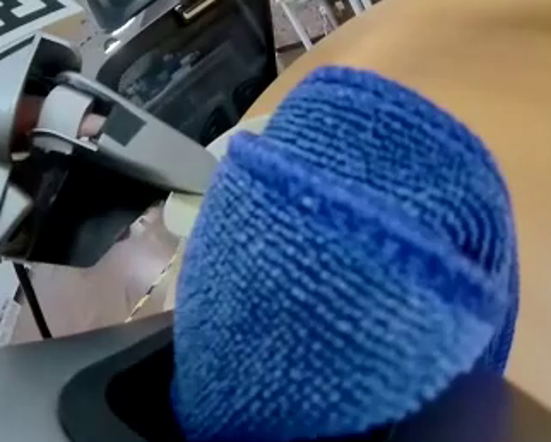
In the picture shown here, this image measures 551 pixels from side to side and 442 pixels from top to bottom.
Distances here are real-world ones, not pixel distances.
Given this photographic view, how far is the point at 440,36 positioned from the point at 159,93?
50.4 cm

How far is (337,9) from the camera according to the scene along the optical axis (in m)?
2.10

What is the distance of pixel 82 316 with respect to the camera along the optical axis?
5.581 ft

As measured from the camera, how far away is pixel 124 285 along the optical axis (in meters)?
1.69

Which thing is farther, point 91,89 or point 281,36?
point 281,36

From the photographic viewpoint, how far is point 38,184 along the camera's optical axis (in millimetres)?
102

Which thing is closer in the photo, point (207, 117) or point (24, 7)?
point (24, 7)

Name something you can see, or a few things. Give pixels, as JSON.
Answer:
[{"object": "blue cloth", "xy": [346, 264]}]

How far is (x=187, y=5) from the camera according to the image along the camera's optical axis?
0.35 metres

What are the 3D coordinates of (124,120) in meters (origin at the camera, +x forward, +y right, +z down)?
(0.106, -0.074, -0.048)

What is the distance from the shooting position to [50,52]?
0.250 ft

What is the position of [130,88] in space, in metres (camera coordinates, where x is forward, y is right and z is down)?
(0.400, -0.272, -0.249)

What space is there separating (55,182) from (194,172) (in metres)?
0.08

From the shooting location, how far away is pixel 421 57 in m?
0.25

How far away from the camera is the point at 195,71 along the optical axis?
0.50 metres

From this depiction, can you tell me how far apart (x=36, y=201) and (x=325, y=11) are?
3.08 metres

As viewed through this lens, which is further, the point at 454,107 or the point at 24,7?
the point at 454,107

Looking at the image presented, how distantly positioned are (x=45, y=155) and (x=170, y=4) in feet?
1.46
